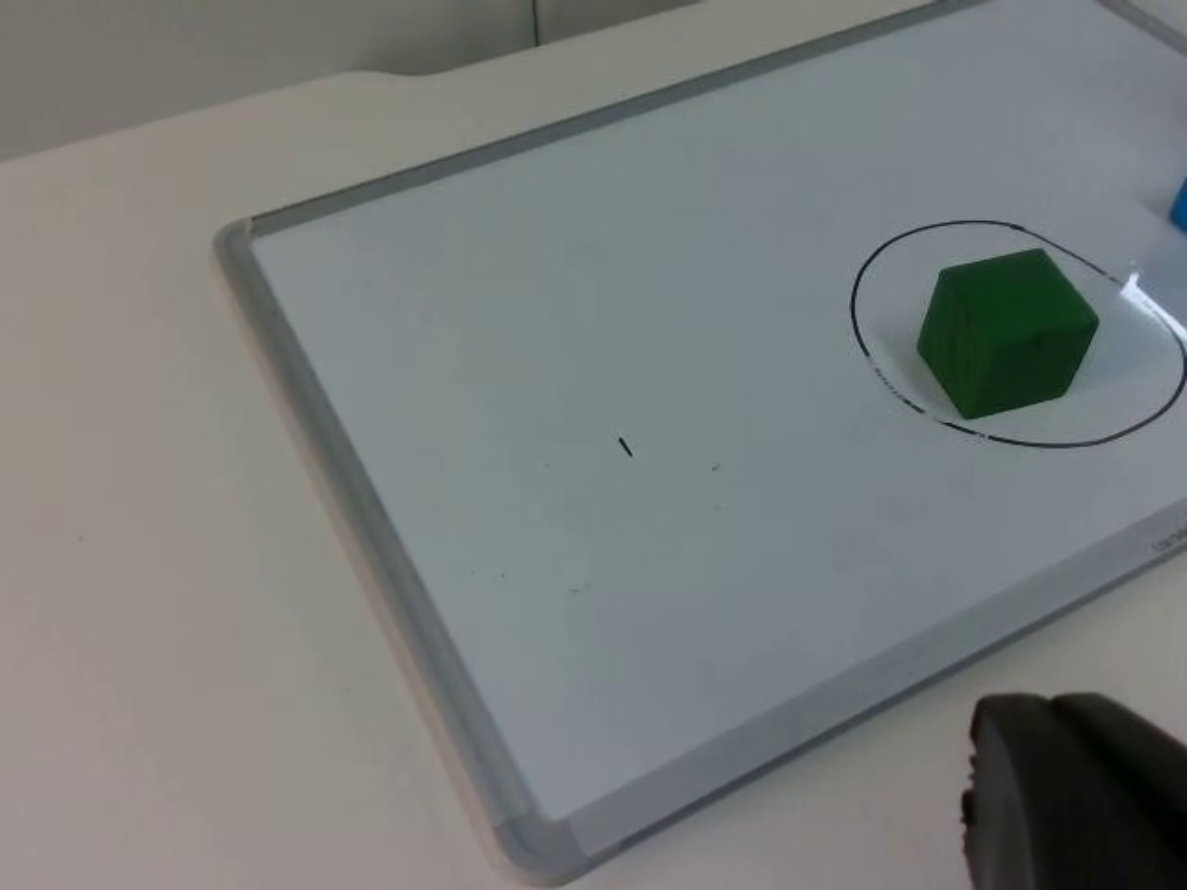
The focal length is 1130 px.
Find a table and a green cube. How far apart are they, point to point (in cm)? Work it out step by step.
Table: pixel (151, 559), depth ≈ 47.4 cm
Green cube: pixel (1006, 332), depth ≈ 48.2 cm
Gap in the image plane ≈ 36.9 cm
Depth gap = 48.2 - 47.4 = 0.8 cm
Total distance = √(gap in the image plane² + depth gap²) = √(36.9² + 0.8²) = 36.9 cm
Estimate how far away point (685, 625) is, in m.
0.447
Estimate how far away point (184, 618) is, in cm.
45.4
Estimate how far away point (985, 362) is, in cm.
48.9
